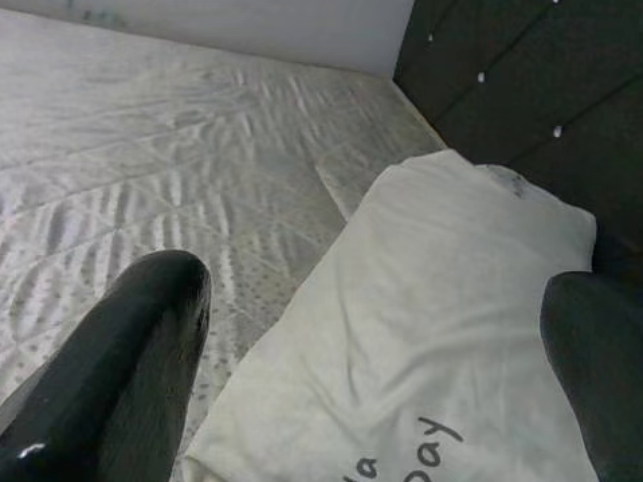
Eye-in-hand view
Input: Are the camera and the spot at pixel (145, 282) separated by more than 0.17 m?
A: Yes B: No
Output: B: No
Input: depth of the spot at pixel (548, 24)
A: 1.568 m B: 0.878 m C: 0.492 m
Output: B: 0.878 m
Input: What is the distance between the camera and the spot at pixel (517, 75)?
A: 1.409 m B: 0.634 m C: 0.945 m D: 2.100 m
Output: C: 0.945 m
